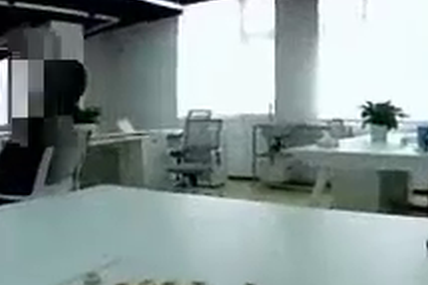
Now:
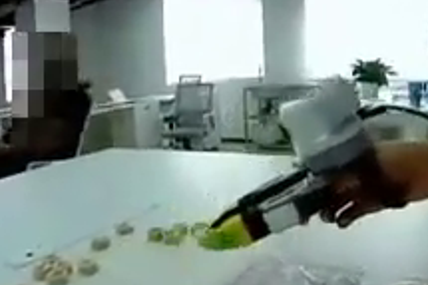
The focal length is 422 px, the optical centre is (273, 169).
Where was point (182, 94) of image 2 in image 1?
[190, 129]
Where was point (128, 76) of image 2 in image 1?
[138, 107]
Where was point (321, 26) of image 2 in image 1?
[334, 66]
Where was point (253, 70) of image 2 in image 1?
[264, 107]
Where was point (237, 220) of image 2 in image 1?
moved
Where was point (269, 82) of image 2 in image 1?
[279, 120]
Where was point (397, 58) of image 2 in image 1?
[407, 101]
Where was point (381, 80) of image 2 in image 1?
[390, 123]
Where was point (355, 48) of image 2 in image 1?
[366, 90]
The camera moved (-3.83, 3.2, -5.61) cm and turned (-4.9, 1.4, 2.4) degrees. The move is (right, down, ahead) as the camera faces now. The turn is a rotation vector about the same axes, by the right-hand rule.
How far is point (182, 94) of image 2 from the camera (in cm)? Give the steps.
Match in image 1: (190, 129)
Lens distortion: small
Without the rotation = (190, 129) rotated by (4.9, -1.4, -2.4) degrees = (176, 96)
Shift in x = 176 - 182 = -6 px, too small to triangulate
Estimated depth: about 454.1 cm
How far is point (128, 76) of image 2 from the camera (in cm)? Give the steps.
Match in image 1: (138, 107)
Lens distortion: too large to triangulate
Estimated depth: about 602.8 cm
